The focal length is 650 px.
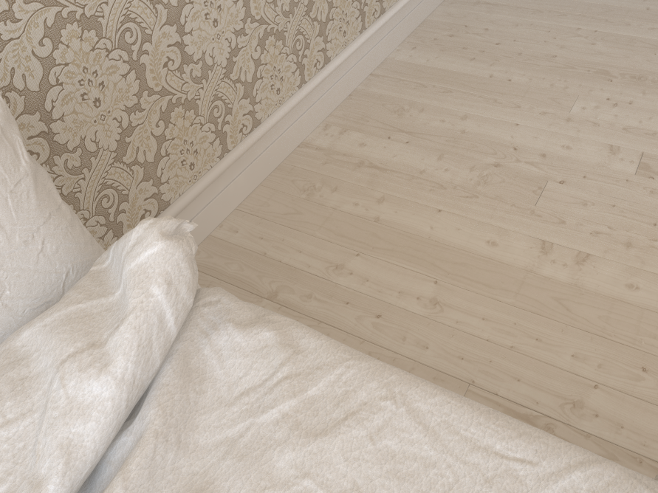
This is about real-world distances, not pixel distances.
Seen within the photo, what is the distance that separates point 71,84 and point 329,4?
36.4 inches

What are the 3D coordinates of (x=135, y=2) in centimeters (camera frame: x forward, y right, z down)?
(125, -38, -48)

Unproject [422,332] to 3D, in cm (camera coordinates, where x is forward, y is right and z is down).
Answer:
(140, 20, 18)

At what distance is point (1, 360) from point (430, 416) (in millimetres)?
471

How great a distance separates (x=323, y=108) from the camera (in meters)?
1.99

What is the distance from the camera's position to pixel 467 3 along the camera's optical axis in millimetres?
2525

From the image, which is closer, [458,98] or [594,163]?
[594,163]

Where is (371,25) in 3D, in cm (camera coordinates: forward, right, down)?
(212, 14, -74)

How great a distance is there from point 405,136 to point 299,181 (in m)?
0.36

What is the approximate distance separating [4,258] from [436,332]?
0.89 meters

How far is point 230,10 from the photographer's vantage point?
1.50 meters

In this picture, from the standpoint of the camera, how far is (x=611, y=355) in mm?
1317

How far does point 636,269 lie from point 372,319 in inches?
23.7

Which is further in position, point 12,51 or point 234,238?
point 234,238

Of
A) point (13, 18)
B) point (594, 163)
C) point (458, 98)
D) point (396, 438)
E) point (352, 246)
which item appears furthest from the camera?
point (458, 98)

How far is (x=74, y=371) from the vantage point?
27.0 inches

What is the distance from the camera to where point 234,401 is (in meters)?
0.75

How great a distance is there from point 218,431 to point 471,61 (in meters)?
1.79

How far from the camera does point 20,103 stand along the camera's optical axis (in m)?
1.11

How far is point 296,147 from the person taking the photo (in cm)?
193

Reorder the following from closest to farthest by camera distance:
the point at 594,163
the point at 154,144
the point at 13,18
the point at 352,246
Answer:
1. the point at 13,18
2. the point at 154,144
3. the point at 352,246
4. the point at 594,163

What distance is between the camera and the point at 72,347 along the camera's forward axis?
0.71 m

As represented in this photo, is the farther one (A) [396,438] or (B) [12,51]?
(B) [12,51]
